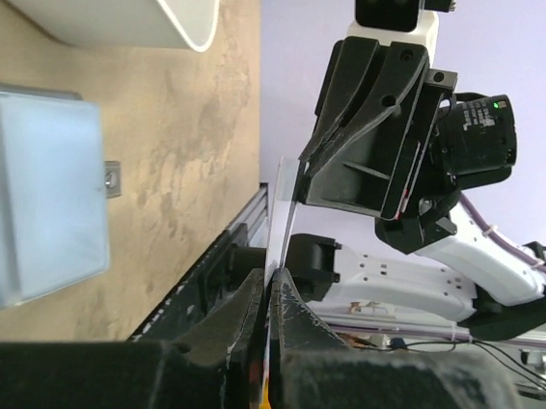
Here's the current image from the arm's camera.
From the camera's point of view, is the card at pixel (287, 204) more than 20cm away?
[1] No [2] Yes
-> 1
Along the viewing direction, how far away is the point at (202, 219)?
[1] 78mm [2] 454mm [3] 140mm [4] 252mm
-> 2
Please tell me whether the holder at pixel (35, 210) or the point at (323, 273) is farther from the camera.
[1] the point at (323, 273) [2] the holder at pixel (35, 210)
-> 1
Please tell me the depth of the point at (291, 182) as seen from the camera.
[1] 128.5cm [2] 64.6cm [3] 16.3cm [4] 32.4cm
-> 3
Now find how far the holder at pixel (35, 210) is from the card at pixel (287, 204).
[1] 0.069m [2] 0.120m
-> 2
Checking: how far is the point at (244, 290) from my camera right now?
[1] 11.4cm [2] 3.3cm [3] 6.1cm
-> 1
